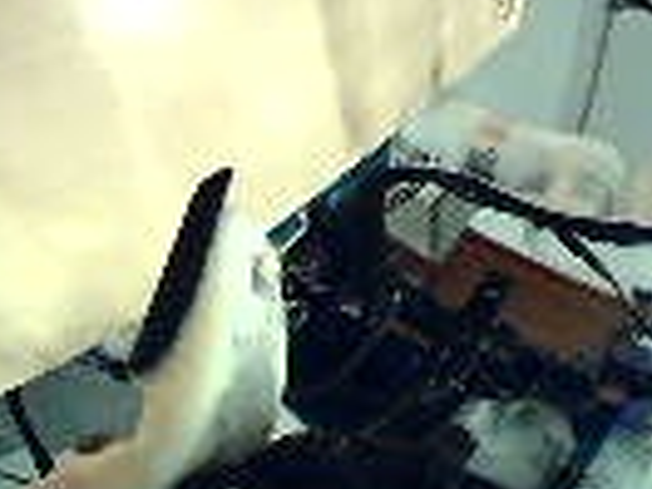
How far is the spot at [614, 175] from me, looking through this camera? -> It's 38.2 centimeters away.
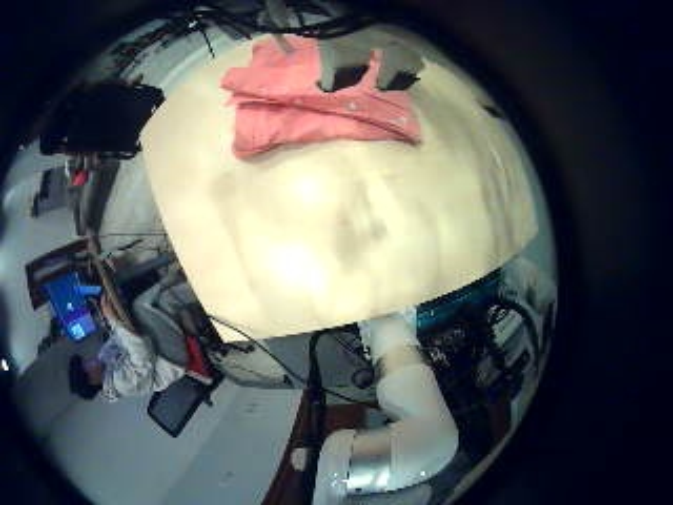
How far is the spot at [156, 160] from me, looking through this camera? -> It's 30.3 centimeters away.
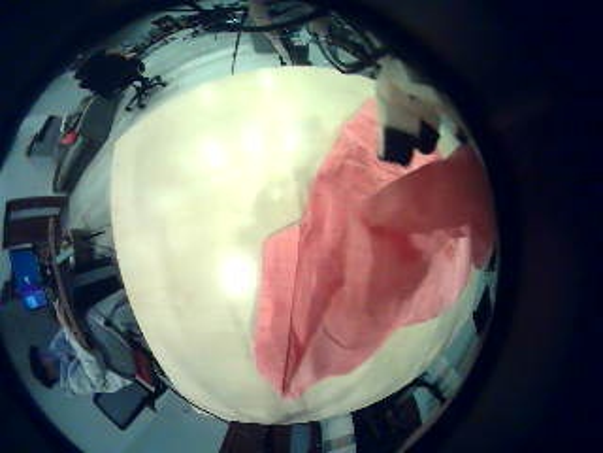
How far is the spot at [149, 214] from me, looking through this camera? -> It's 17.4 centimeters away.
